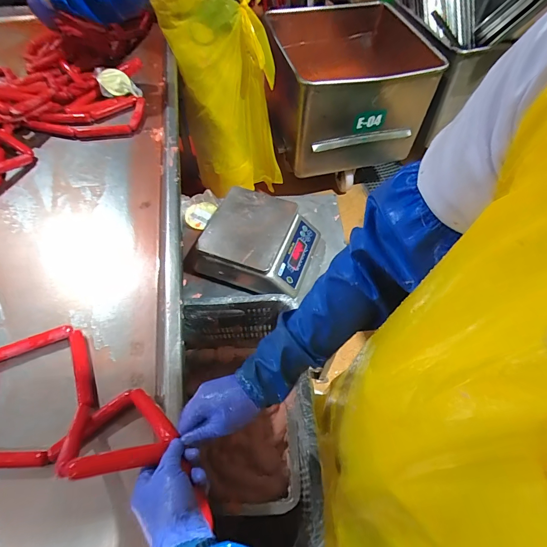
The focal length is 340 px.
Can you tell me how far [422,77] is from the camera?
1.414 m

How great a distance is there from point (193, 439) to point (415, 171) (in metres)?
0.430

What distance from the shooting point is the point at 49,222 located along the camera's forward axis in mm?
793

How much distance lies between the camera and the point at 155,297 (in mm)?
676

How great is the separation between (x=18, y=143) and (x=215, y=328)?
714 millimetres

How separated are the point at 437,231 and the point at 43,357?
25.86 inches

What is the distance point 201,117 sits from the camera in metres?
1.319

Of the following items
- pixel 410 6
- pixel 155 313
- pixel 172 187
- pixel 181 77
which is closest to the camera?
pixel 155 313

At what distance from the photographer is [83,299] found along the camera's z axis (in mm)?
677

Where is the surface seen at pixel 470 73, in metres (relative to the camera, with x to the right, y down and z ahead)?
(0.924, -0.936, 1.608)

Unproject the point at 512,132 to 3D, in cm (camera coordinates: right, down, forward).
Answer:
(15.8, -9.3, 22.6)

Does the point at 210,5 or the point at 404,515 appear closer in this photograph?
the point at 404,515

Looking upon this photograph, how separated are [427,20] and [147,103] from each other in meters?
1.500

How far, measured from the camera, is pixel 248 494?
743mm

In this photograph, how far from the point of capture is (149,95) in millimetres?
1070

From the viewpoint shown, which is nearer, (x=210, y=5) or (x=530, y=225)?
(x=530, y=225)

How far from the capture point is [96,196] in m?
0.844

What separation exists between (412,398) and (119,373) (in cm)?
50.8

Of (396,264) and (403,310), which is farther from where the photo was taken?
(396,264)

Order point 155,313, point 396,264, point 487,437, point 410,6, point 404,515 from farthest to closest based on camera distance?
point 410,6 > point 155,313 > point 396,264 > point 404,515 > point 487,437

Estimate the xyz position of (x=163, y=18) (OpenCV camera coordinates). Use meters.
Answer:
(-0.354, -0.819, 1.102)

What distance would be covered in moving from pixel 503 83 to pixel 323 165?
5.000 ft

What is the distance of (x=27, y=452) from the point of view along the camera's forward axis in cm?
51.1
